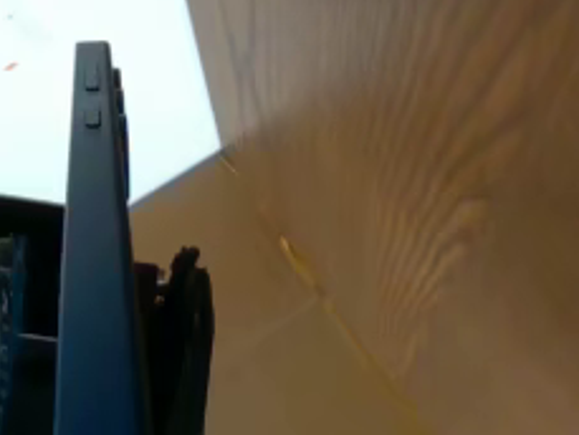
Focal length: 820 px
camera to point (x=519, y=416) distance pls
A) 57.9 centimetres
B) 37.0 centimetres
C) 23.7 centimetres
A
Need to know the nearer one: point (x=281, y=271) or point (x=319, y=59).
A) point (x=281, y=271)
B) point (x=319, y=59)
B
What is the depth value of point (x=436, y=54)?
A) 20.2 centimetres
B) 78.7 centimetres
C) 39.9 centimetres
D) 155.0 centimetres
C
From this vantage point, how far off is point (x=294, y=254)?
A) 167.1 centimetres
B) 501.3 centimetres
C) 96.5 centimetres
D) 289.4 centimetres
C
